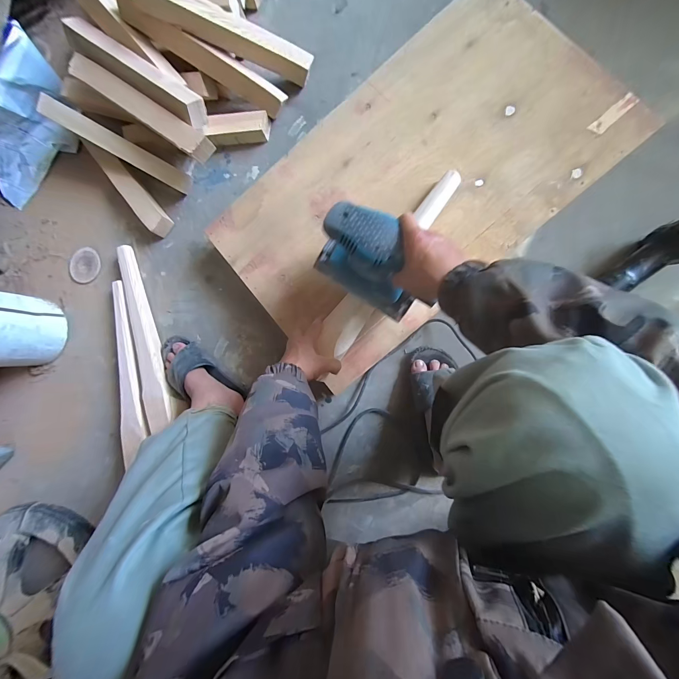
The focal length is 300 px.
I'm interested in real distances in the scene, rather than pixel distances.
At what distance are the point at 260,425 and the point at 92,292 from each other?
701 millimetres

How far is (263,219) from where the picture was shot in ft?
2.06

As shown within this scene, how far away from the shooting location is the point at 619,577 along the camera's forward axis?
163 mm

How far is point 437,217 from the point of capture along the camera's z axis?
1.849 feet

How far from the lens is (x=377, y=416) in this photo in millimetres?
654

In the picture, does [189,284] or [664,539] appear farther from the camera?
[189,284]

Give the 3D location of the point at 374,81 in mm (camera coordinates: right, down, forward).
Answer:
(71, -522, 603)

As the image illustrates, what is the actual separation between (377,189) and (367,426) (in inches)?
19.40

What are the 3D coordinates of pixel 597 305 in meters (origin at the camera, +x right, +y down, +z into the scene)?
(0.206, -0.027, 0.237)

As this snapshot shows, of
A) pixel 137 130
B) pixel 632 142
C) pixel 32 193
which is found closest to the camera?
pixel 632 142

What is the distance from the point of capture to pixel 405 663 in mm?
120

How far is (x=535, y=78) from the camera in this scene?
551 millimetres

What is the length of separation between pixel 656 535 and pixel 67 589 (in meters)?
0.42

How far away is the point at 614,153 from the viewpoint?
1.759 feet

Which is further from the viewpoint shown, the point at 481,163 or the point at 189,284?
the point at 189,284

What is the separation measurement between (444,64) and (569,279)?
22.77 inches

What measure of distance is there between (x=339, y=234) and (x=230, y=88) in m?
0.54

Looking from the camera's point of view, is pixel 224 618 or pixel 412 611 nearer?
pixel 412 611

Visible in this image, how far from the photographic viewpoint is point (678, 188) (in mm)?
581

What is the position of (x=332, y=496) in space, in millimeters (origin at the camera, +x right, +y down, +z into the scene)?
(-16, 345, 652)

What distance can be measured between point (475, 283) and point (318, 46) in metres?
0.77

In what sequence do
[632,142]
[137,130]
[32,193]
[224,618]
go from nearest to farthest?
[224,618]
[632,142]
[137,130]
[32,193]

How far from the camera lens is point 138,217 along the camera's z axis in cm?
69.8
